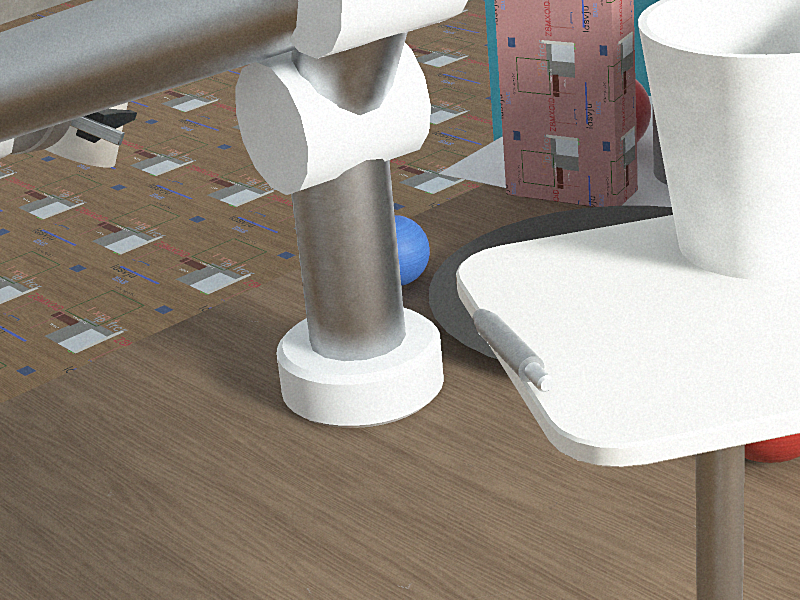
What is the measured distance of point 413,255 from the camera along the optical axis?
3.500ft

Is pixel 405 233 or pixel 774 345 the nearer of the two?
pixel 774 345

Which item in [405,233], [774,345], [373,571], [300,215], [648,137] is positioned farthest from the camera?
[648,137]

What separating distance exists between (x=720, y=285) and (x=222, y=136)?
318.5cm

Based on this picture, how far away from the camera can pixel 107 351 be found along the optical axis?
2754 mm

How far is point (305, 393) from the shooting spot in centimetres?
92.8

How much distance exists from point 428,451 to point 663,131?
39.6 centimetres

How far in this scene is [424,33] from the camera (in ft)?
13.881

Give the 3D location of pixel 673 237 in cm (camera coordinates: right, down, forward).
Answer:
(9.8, -2.2, 57.5)

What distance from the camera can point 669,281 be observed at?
0.544 m

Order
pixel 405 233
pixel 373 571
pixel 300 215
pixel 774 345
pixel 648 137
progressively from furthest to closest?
pixel 648 137
pixel 405 233
pixel 300 215
pixel 373 571
pixel 774 345

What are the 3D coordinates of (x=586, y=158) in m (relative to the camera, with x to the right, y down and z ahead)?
(0.135, -0.102, 1.167)

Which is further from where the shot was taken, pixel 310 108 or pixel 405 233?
pixel 405 233

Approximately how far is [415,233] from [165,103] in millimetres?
2922

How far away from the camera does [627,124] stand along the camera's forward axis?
1164mm

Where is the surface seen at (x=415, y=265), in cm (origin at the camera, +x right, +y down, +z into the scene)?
(1.0, -2.3, 107.0)

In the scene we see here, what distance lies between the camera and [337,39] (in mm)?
784

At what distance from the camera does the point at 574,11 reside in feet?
3.679

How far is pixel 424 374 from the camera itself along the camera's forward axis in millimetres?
931

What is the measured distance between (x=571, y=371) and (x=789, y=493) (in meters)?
0.378

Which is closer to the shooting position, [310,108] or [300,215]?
[310,108]

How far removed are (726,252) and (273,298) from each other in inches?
23.13

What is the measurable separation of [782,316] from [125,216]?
9.379 feet
